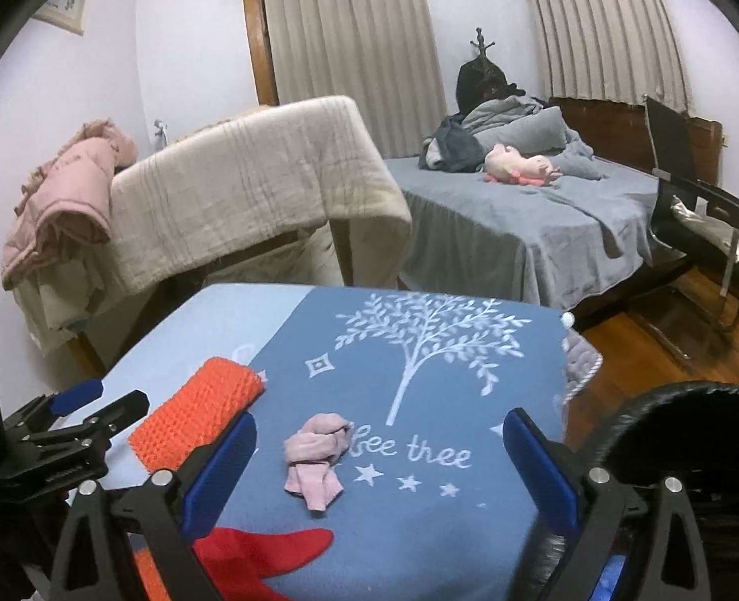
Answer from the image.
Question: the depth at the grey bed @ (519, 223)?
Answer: 69.8 cm

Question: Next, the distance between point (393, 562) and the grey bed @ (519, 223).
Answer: 76.1 cm

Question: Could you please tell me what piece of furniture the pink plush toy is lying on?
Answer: The pink plush toy is lying on the bed.

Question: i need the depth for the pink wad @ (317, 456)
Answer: 18.2 cm

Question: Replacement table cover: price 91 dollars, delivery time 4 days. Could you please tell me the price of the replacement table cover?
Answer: The replacement table cover costs 91 dollars.

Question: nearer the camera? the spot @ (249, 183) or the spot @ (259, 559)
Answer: the spot @ (259, 559)

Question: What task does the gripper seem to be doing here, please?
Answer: It seems to be picking up or tidying small soft items from the covered table.

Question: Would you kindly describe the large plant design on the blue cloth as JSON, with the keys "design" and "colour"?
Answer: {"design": "tree with leaves", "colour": "white"}

